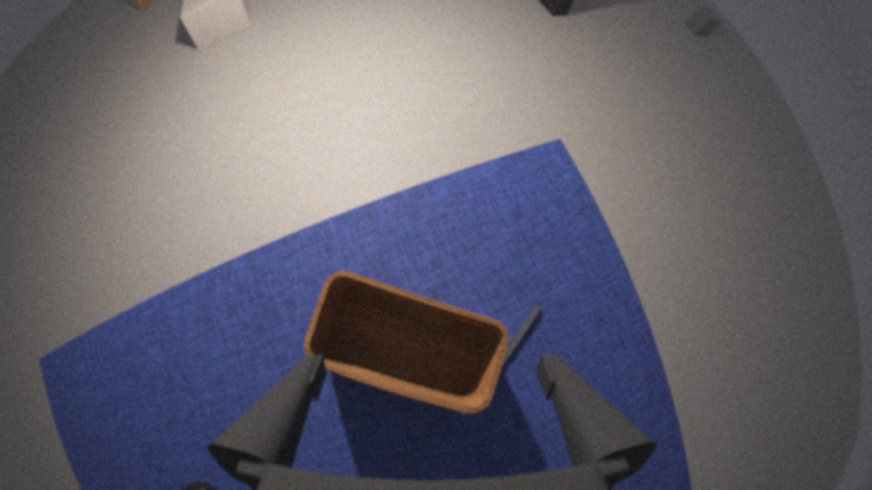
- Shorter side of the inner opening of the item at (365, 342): 8.6 centimeters
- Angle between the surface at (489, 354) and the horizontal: 90 deg
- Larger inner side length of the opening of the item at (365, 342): 17.8 centimeters
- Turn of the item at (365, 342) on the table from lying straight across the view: 17 deg
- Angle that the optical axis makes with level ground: 75 deg
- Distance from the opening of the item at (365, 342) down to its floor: 8.4 centimeters
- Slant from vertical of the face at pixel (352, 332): 90 deg
